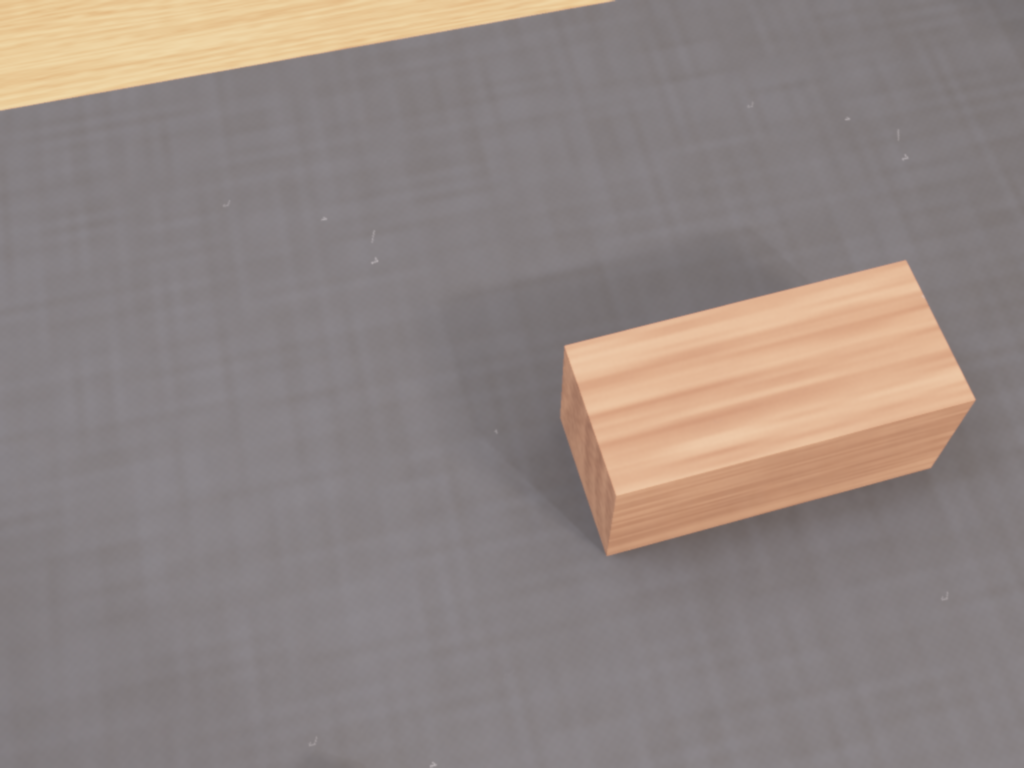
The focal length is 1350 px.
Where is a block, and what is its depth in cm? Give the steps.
Location: (759, 405)
Endpoints: (573, 454), (950, 351)
Span in the image = √((950 − 573)² + (454 − 351)²) = 391 px
Real span ≈ 9.2 cm
Distance = focal length × real span ÷ span in the image = 1350 × 9.2 ÷ 391 = 31.8 cm
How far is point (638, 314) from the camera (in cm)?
36.3
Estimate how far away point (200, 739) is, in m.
0.311
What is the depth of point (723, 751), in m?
0.310
